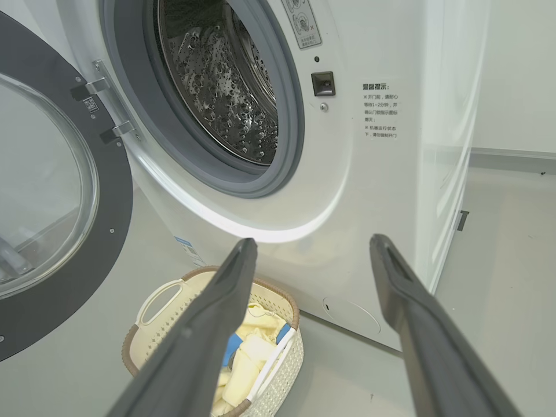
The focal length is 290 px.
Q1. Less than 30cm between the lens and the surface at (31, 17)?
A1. No.

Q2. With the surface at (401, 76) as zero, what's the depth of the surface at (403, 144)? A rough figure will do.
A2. It's 3cm deeper.

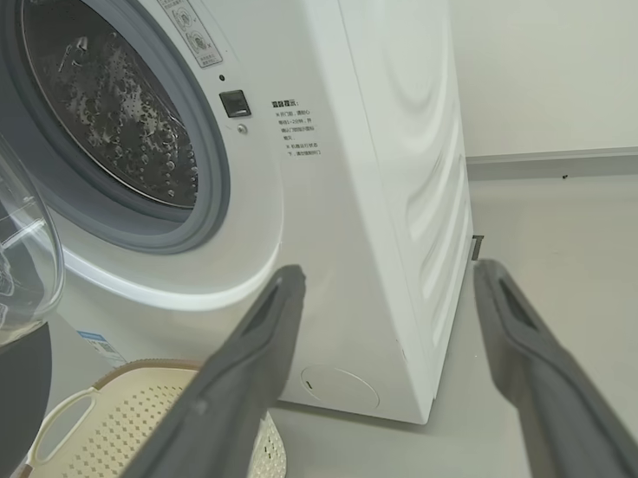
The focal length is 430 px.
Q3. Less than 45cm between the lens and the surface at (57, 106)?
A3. No.

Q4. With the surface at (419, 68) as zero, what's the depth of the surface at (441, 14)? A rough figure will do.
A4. It's 8cm deeper.

